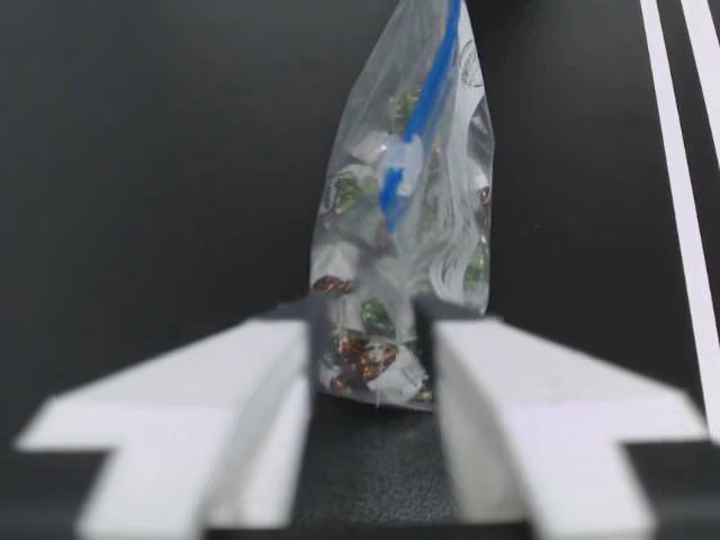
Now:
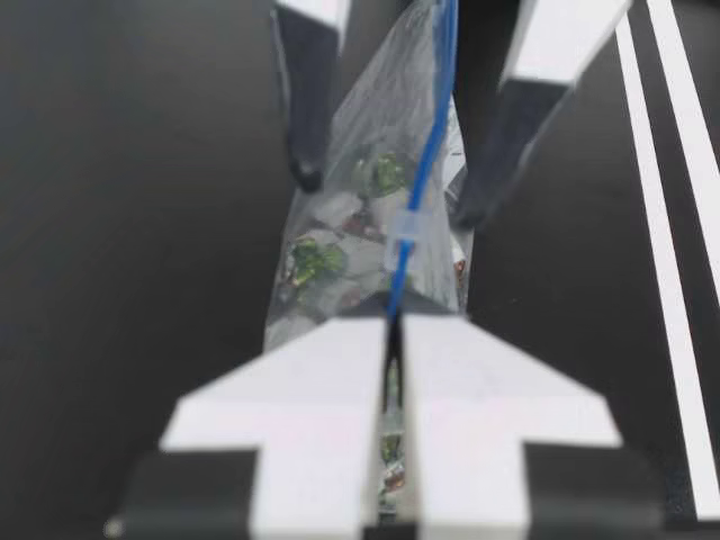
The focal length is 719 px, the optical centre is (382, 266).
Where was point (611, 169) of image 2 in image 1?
[630, 106]
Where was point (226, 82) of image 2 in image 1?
[260, 32]
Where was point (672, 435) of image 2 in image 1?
[684, 350]
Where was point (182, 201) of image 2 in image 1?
[225, 145]
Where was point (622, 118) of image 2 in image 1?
[641, 57]
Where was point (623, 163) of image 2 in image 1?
[642, 100]
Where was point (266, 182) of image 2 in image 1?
[301, 126]
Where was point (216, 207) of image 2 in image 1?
[256, 150]
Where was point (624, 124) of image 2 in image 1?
[644, 62]
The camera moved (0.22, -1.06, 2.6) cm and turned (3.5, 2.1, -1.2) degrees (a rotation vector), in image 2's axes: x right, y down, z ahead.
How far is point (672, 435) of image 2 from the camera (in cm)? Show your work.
In image 1: (684, 350)
Lens distortion: small
With the camera's turn undone = (684, 350) rotated by (-3.5, -2.1, 1.2) degrees = (654, 399)
Parallax in y = 399 − 435 = -36 px
Pixels from centre = 399 − 266 = 133 px
Depth = (focal length × move down − pixels from centre × move ahead) / parallax = (719 × (-1.06) − 133 × 2.6) / (-36) = (-762.14 − 345.8) / (-36) = -1107.94 / (-36) = 30.8 cm
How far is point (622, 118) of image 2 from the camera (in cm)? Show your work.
In image 1: (641, 57)
Lens distortion: small
With the camera's turn undone = (641, 57) rotated by (-3.5, -2.1, 1.2) degrees = (612, 111)
Parallax in x = 612 − 622 = -10 px
Pixels from centre = 612 − 382 = 230 px
Depth = (focal length × move right − pixels from centre × move ahead) / parallax = (719 × 0.22 − 230 × 2.6) / (-10) = (158.18 − 598) / (-10) = -439.82 / (-10) = 44.0 cm
